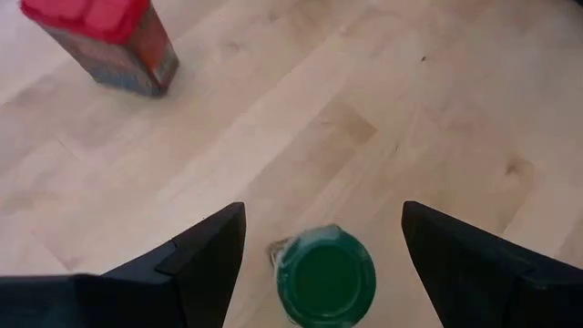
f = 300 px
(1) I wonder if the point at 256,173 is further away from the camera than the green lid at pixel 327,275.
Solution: Yes
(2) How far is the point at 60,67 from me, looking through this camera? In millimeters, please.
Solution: 247
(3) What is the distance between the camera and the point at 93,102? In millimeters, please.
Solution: 243
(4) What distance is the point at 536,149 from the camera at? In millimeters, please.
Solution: 276
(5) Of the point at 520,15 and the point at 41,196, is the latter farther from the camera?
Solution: No
